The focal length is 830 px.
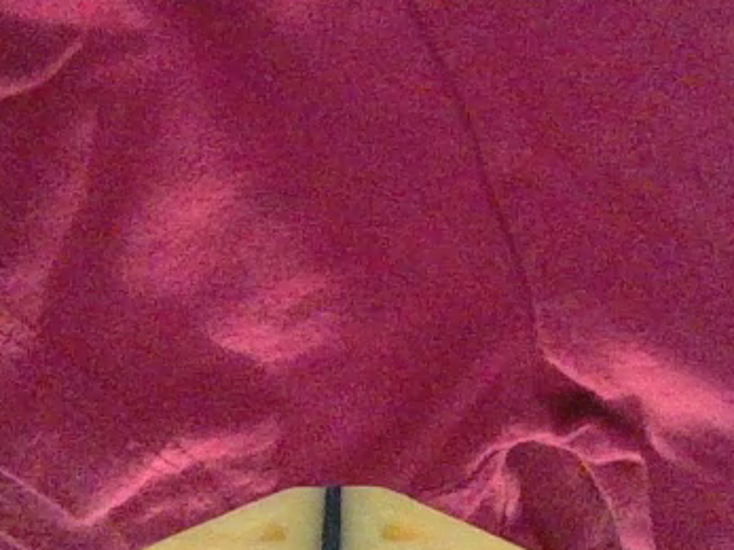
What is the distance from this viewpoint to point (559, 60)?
196mm

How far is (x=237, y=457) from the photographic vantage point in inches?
7.90

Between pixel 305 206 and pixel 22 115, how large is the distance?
0.063 meters

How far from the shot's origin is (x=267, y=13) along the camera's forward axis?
17.0 centimetres

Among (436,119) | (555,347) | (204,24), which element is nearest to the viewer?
(204,24)

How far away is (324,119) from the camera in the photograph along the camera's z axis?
0.596 feet

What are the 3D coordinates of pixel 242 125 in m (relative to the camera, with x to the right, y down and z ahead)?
(-0.027, -0.032, 0.176)

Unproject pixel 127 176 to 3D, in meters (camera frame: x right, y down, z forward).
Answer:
(-0.050, -0.021, 0.171)

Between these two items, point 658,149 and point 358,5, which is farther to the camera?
point 658,149

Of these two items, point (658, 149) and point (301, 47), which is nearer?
point (301, 47)

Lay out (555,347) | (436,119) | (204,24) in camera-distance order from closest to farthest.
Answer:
(204,24)
(436,119)
(555,347)

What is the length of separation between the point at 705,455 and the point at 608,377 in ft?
0.164

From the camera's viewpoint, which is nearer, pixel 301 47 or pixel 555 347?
pixel 301 47

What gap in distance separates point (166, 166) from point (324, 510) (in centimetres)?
10.7

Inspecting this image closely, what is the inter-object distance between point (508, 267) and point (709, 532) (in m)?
0.119

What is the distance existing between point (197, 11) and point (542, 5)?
80 mm

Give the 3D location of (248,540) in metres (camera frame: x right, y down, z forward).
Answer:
(-0.011, 0.024, 0.078)

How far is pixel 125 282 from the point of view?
17.7 centimetres

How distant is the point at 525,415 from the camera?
0.730ft

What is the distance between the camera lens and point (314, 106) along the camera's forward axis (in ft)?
0.591

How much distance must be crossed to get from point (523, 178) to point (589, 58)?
0.107 feet

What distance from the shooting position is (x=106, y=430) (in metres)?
0.186

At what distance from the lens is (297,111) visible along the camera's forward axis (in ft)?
0.587
